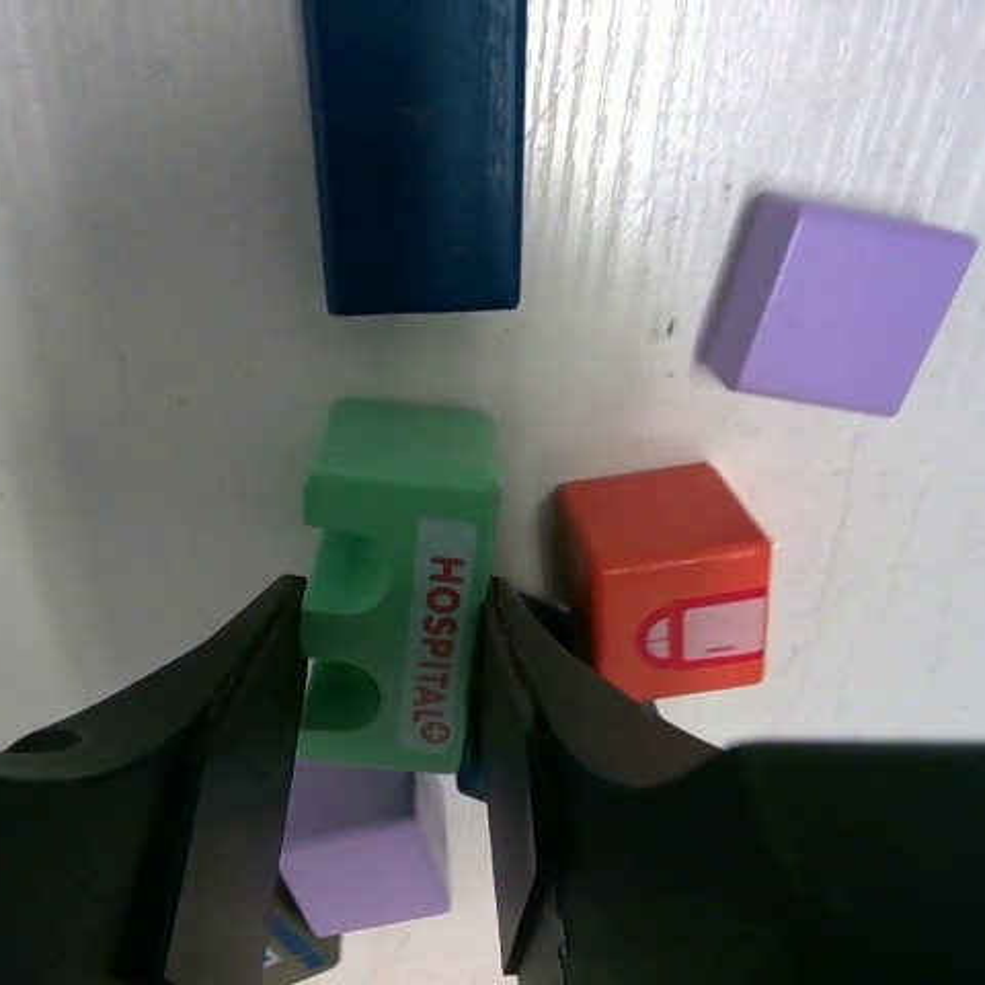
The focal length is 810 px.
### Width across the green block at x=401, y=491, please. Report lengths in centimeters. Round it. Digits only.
3

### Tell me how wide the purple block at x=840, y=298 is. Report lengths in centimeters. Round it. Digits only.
3

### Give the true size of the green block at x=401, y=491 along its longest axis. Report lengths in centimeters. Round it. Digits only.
6

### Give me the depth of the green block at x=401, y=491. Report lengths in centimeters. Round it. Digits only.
12

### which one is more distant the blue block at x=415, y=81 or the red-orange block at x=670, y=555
red-orange block

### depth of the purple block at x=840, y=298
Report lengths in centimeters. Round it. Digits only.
12

